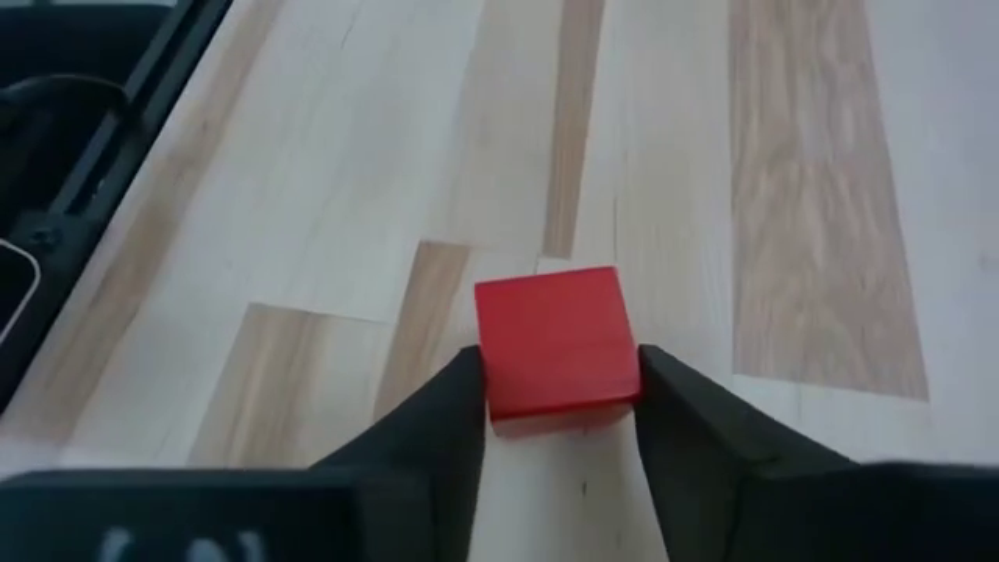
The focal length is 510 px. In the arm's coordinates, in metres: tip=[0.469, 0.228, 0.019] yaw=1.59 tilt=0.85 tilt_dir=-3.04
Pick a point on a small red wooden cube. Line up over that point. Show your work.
Small red wooden cube: at (556, 339)
Going straight down, the gripper lands at: (555, 370)
Offset right in the picture ~ 0.000 m
Offset up in the picture ~ 0.002 m
Picture right, in the arm's axes = (cos(yaw), sin(yaw)) = (cos(1.59), sin(1.59)) = (-0.019, 1.000)
Picture up, in the arm's axes = (-sin(yaw), cos(yaw)) = (-1.000, -0.019)
Move = offset right * picture right + offset up * picture up = 0.000 * (-0.019, 1.000) + 0.002 * (-1.000, -0.019) = (-0.002, 0.000) m
Goal = tip + move = (0.469, 0.228) + (-0.002, 0.000) = (0.467, 0.228) m
Length of the move = sqrt((-0.002)**2 + 0.000**2) = 0.002 m
Lined up before the move (within 0.02 m)? 0.002 < 0.02, so yes
